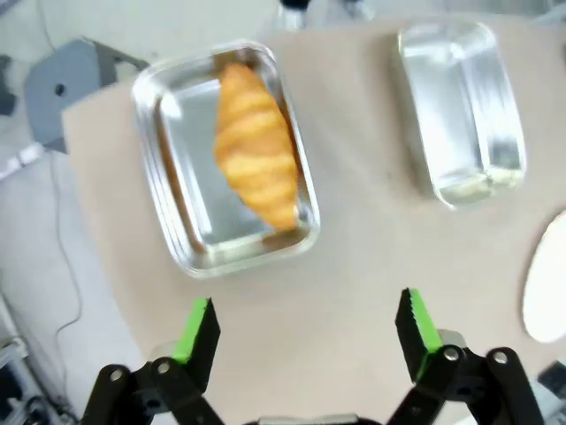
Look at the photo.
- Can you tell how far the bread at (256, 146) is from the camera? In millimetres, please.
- about 240 mm
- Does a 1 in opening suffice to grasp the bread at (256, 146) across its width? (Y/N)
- N
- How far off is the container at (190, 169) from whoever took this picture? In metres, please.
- about 0.302 m
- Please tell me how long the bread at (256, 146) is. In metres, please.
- about 0.140 m
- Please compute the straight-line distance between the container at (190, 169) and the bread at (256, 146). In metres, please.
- about 0.093 m
